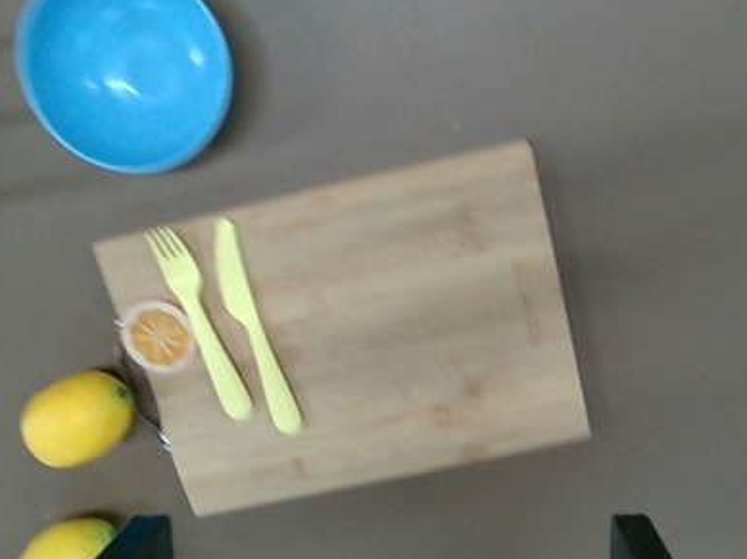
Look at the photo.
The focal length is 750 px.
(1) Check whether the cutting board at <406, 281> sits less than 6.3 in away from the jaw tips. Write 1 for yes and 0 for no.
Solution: 0
